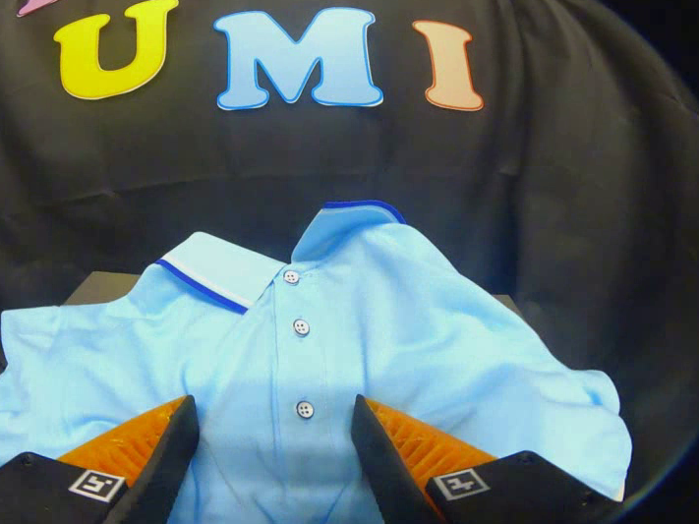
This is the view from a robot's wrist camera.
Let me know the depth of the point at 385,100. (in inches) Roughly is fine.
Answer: 25 inches
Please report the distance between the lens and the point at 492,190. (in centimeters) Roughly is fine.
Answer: 75 centimeters
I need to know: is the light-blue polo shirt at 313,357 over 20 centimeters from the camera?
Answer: nope
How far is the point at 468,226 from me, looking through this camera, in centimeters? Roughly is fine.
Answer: 79 centimeters
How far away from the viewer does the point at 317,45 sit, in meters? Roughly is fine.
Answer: 0.55 meters
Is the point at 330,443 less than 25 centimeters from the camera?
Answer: yep
